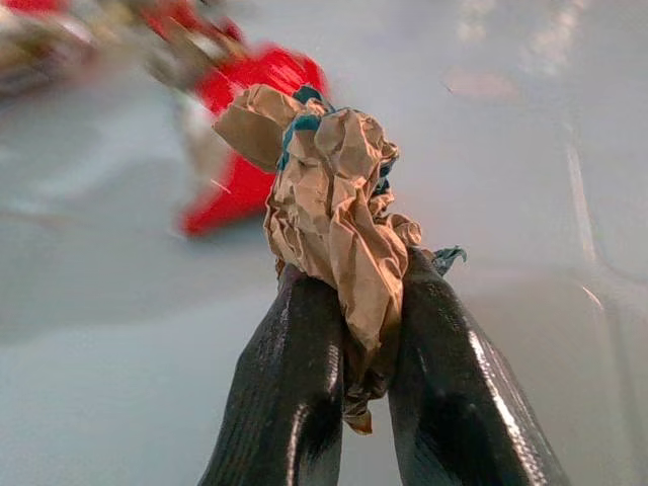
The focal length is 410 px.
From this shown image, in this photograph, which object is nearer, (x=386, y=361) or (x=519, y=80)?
(x=386, y=361)

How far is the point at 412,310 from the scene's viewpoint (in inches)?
2.60

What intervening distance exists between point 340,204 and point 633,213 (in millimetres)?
168

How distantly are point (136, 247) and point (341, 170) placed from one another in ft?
0.362

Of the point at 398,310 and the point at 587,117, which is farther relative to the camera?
the point at 587,117

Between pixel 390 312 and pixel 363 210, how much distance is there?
20 millimetres

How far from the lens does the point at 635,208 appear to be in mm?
182

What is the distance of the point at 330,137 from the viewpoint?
87 millimetres

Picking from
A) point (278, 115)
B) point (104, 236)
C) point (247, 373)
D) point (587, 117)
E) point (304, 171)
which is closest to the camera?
point (247, 373)

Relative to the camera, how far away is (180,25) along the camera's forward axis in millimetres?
229

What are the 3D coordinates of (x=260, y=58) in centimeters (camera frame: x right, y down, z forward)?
(-3.2, -9.4, 22.1)

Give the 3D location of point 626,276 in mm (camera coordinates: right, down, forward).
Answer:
(115, 16, 154)

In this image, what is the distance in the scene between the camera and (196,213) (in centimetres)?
16.4

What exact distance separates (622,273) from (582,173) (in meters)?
0.066

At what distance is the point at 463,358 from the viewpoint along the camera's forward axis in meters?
0.061

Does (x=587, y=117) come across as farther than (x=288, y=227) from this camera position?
Yes

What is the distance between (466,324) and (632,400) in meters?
0.098

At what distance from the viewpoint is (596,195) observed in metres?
0.189

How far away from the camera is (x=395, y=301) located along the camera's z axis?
7.0 centimetres

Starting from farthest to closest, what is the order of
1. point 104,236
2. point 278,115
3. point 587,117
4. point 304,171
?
point 587,117
point 104,236
point 278,115
point 304,171

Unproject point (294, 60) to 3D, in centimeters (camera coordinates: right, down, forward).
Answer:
(-1.5, -9.5, 22.6)

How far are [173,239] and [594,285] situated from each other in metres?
0.161

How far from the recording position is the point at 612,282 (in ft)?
0.499
